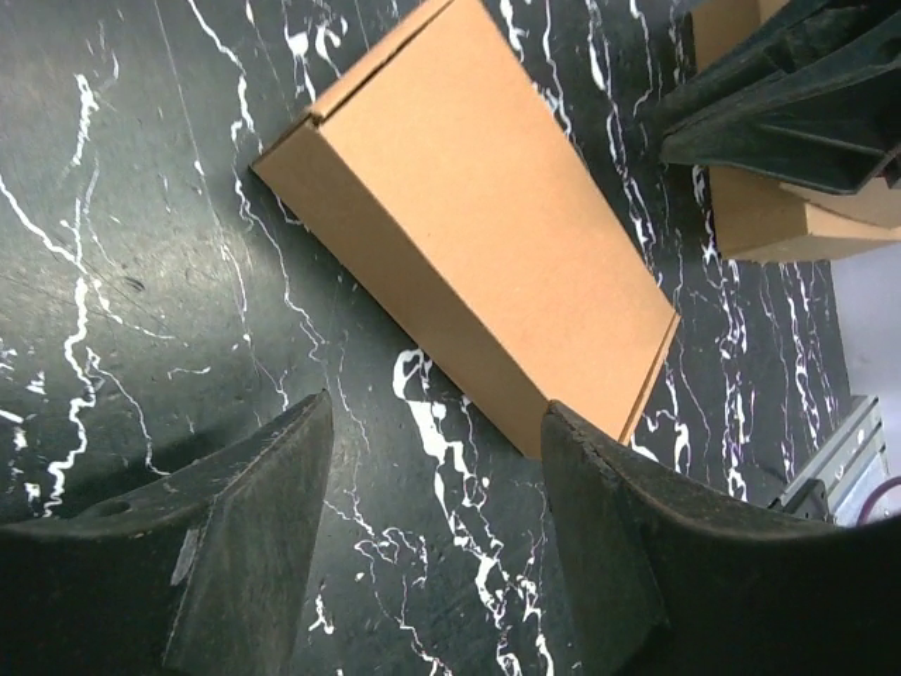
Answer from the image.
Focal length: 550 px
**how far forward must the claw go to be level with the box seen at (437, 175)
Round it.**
8 centimetres.

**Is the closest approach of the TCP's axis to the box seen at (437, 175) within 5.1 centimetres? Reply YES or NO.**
YES.

